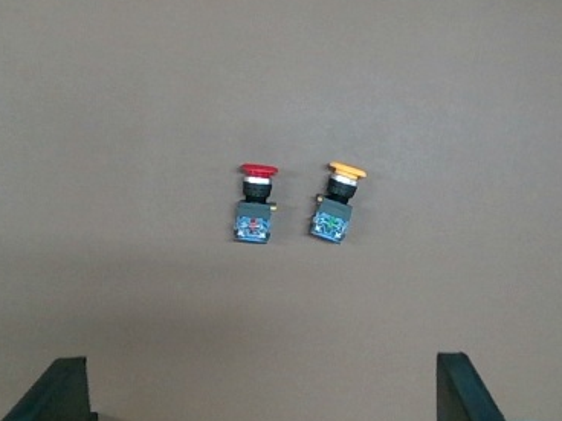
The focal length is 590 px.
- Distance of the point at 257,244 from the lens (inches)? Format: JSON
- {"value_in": 24.4}
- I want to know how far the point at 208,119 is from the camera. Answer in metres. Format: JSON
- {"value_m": 0.614}
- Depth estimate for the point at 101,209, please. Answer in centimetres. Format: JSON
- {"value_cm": 62.0}
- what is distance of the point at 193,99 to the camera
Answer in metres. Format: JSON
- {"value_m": 0.613}
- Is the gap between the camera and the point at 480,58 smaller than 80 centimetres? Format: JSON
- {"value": true}
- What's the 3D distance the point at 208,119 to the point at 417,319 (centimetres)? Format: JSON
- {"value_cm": 30.1}
